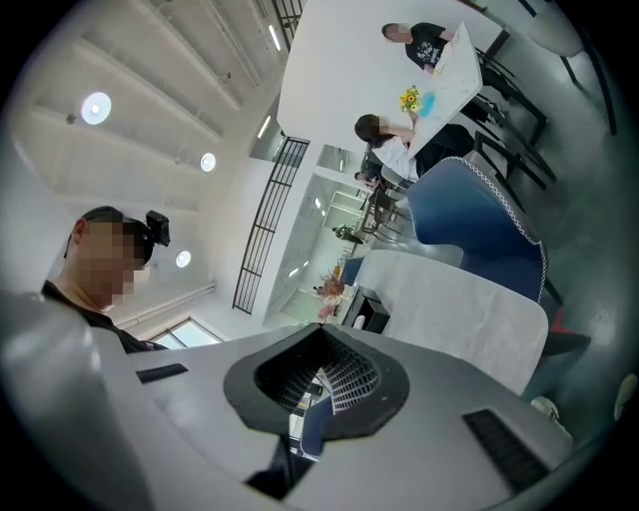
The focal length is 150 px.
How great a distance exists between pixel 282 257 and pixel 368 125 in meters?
3.922

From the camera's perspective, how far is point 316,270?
231.98 inches

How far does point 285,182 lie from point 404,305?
4.554 m

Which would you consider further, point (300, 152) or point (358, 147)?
point (300, 152)

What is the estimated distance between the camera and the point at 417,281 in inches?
14.61

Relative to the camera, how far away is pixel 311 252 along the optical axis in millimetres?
5887

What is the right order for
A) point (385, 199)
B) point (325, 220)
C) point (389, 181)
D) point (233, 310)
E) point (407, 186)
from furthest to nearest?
point (325, 220), point (233, 310), point (385, 199), point (389, 181), point (407, 186)

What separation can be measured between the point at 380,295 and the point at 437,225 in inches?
13.64

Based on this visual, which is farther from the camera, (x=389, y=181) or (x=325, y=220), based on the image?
(x=325, y=220)

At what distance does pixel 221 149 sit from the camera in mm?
3963

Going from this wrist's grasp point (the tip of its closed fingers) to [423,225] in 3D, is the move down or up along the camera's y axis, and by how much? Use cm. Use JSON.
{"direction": "up", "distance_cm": 14.3}

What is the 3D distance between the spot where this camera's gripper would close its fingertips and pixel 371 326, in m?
0.428

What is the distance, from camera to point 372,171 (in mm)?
2953

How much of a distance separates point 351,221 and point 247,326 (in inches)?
201.17

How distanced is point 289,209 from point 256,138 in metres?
2.792

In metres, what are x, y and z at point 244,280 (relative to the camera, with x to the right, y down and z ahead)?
(-2.438, 1.012, 4.463)

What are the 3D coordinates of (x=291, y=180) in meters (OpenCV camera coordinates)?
(-0.865, -2.040, 4.166)

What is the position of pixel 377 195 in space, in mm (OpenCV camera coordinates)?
(839, -793, 2052)

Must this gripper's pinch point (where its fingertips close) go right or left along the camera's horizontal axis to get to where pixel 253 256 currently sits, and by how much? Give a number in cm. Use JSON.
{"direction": "left", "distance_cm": 205.4}

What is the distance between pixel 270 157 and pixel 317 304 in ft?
18.723

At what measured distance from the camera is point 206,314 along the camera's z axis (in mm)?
3687

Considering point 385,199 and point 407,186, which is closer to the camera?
point 407,186

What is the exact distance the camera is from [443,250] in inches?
41.04

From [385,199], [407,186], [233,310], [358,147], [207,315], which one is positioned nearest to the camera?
[407,186]

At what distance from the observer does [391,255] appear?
25.29 inches

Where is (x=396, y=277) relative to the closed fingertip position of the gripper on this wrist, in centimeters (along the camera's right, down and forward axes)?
(28.4, 5.1, 40.1)

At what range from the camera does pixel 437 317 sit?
248 mm
